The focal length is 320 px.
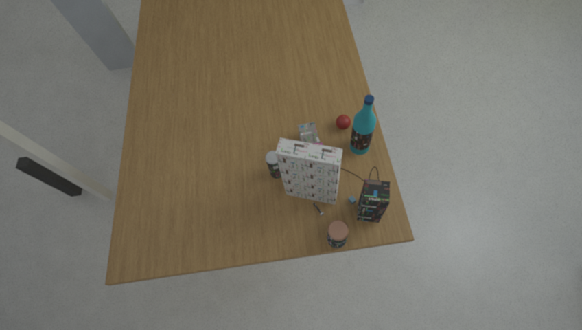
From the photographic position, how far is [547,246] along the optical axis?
5.727ft

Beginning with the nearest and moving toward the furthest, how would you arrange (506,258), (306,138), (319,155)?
(319,155) → (306,138) → (506,258)

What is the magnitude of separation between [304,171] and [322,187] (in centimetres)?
11.1

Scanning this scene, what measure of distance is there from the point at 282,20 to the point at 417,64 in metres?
1.235

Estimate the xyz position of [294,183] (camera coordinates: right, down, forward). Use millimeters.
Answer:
(13, 61, 1074)

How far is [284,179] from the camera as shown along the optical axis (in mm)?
1070

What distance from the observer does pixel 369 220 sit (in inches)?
43.70

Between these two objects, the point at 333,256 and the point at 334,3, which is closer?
the point at 334,3

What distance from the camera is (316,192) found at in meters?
1.103

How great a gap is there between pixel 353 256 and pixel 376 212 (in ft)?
2.832

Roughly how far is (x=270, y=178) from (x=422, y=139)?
1.292 m

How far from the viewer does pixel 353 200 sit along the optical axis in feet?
3.750

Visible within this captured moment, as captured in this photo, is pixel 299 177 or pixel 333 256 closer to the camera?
pixel 299 177

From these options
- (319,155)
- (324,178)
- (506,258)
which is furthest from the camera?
(506,258)

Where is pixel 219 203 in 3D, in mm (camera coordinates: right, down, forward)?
(-268, 142, 1206)

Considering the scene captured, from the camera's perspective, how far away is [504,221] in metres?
1.824

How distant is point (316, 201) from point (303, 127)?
28.7 cm

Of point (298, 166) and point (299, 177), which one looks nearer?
point (298, 166)

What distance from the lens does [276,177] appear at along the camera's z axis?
3.992 ft

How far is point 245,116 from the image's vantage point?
4.497ft

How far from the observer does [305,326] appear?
1.677 m

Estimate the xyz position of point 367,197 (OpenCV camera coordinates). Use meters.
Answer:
(0.226, 0.096, 0.952)

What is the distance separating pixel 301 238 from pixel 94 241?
1.529m
